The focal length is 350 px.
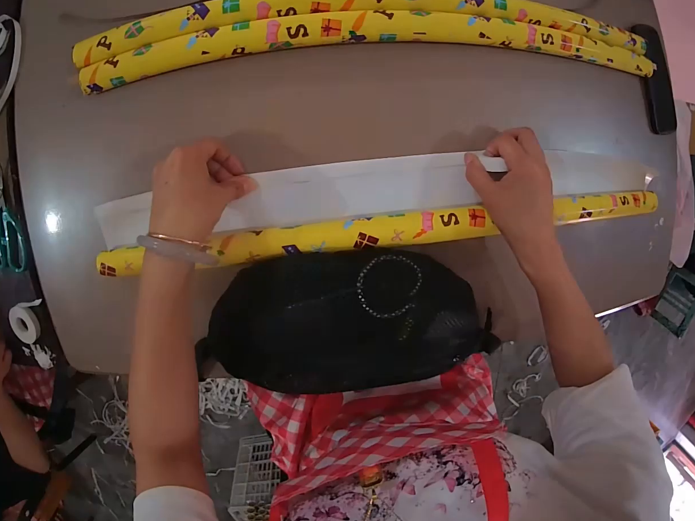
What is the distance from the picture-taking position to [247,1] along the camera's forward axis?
235mm

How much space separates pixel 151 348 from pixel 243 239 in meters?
0.126

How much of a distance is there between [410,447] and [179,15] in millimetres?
420

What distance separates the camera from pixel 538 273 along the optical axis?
284mm

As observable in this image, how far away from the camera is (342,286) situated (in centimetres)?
31.6

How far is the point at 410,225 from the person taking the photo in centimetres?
31.6

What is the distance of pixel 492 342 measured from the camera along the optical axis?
0.385 metres

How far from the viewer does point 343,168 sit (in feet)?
1.035

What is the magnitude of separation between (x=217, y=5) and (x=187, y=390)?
1.091 ft

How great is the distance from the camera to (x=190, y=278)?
0.232m

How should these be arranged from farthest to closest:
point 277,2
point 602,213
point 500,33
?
point 602,213 > point 500,33 > point 277,2

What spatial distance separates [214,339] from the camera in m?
0.331

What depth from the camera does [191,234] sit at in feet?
0.772

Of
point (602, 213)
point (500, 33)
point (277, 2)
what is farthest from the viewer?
point (602, 213)

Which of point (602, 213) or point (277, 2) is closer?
point (277, 2)

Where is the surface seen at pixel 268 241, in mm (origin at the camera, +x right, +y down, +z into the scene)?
(-70, -17, 305)

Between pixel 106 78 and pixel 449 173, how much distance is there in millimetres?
359

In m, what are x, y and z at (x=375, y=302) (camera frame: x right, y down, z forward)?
(0.026, 0.039, 0.321)

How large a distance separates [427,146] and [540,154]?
11.5 cm

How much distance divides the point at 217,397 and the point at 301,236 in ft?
4.014

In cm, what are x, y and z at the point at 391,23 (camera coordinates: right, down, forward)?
(4.4, -21.0, 25.9)
